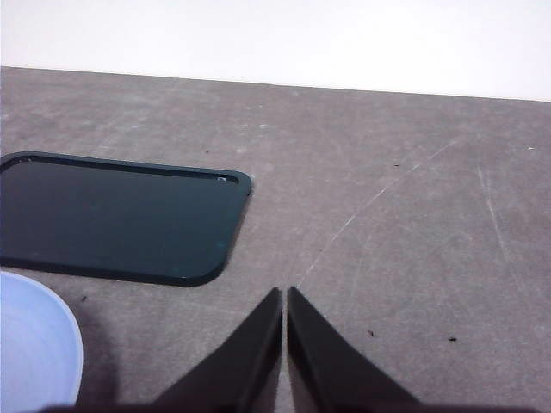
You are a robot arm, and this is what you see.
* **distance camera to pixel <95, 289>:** 27.8 cm
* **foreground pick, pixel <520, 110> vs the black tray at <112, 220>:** the black tray at <112, 220>
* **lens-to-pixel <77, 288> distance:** 27.8 cm
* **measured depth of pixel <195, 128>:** 52.7 cm
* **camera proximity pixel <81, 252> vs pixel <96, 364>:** pixel <96, 364>
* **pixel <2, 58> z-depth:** 72.8 cm
